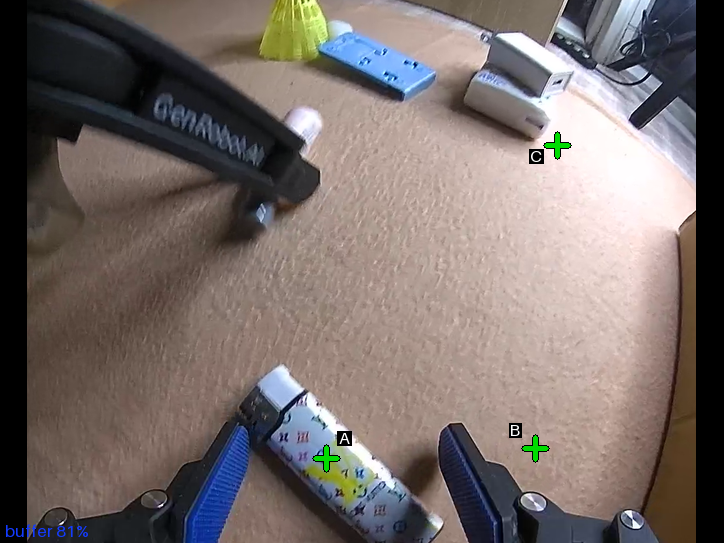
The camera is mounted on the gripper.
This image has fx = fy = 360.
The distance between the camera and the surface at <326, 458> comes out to 4 inches.
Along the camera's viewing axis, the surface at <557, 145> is 8 inches out.
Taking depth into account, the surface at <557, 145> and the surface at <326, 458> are 9 inches apart.
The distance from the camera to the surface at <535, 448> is 5 inches.
